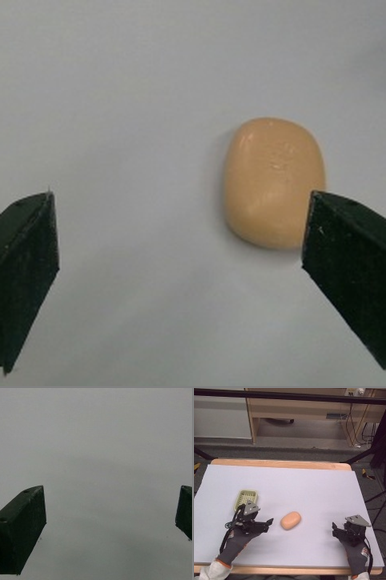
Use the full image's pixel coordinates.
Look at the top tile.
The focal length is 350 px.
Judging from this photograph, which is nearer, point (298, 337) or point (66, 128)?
point (298, 337)

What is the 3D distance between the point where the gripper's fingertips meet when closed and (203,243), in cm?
8.6

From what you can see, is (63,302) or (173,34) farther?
(173,34)

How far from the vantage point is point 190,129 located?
0.245m

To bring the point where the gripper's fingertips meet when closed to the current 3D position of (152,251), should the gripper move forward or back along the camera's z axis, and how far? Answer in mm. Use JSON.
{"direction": "forward", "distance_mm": 75}

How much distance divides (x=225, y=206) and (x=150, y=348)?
83 millimetres

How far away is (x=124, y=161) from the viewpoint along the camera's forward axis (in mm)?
221

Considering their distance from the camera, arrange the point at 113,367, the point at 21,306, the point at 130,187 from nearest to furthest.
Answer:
1. the point at 21,306
2. the point at 113,367
3. the point at 130,187

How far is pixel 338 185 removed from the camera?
9.15 inches

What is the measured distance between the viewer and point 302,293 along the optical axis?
0.187 m

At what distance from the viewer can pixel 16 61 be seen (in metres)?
0.266

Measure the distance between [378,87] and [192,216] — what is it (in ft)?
0.657

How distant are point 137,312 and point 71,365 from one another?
3.8 cm

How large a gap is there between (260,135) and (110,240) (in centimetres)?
10.8

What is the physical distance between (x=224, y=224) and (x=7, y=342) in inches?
5.90

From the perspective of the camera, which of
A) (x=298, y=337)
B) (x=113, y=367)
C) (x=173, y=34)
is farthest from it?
(x=173, y=34)

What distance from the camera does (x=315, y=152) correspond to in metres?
0.216

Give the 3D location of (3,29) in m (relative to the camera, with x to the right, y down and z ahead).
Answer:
(-0.169, -0.147, 0.290)

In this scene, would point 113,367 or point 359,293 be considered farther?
point 113,367

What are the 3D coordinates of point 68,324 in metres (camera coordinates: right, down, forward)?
(-0.059, 0.063, 0.159)

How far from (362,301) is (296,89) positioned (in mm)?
232

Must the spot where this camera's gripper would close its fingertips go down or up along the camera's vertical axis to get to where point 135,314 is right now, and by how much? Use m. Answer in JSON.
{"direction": "down", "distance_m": 0.053}

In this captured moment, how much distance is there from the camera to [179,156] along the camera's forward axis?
229mm

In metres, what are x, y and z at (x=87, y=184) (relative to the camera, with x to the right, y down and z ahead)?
(-0.065, -0.005, 0.207)

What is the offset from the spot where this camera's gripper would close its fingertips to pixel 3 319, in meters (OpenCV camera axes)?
(-0.031, 0.018, -0.049)

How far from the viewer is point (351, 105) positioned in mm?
281

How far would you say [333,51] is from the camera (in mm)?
324
